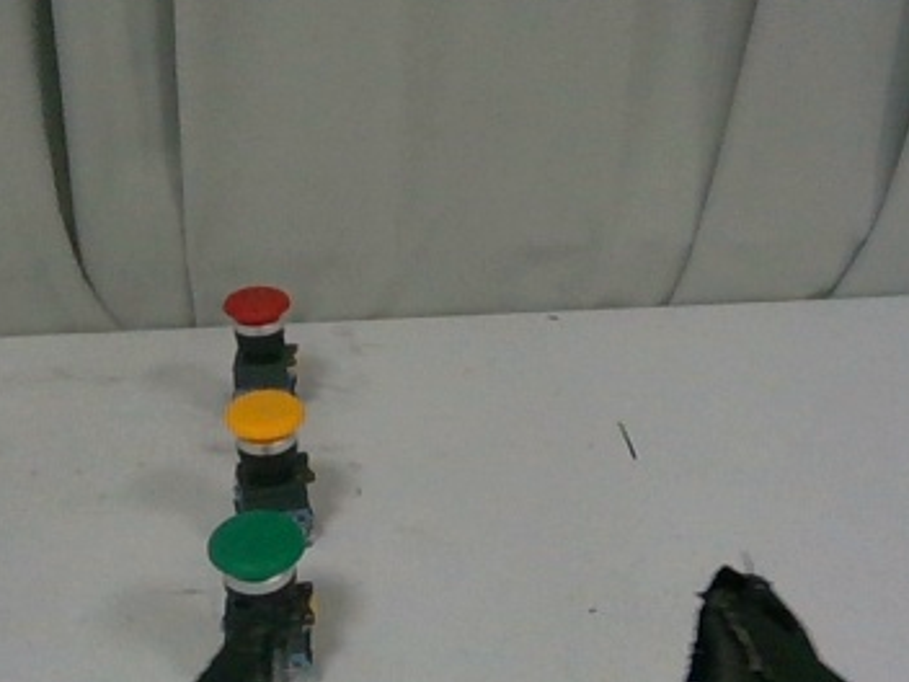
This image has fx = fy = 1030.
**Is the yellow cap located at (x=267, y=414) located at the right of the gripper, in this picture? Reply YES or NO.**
NO

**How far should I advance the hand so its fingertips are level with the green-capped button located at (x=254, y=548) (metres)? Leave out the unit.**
0.234

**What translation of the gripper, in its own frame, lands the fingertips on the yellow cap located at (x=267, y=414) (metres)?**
0.054 left / 0.181 down / 0.332 forward

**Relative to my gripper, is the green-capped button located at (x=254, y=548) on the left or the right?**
left

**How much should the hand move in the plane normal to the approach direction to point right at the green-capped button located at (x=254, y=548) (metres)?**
0.051 left / 0.181 down

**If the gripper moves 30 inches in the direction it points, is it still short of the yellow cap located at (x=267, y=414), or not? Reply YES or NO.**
NO

